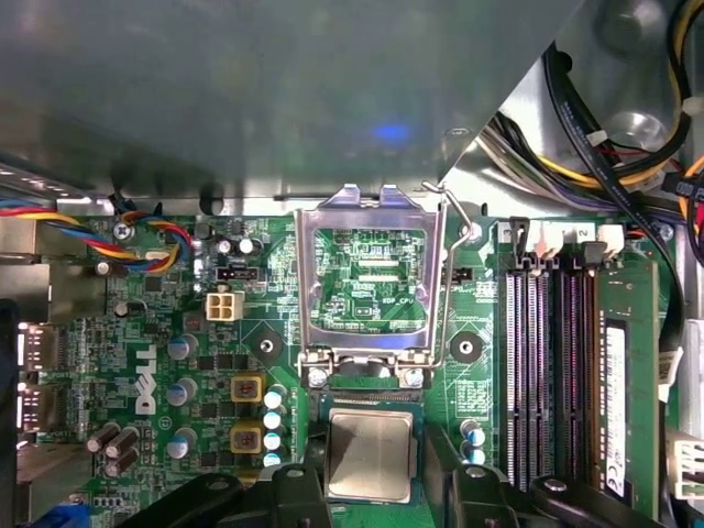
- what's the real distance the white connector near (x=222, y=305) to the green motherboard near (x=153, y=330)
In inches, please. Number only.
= 1.3
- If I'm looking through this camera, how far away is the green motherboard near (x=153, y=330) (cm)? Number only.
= 16.5
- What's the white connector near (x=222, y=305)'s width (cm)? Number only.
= 1.4
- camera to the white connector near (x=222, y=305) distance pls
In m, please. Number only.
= 0.154
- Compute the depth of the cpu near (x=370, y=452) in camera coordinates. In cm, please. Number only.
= 15.5
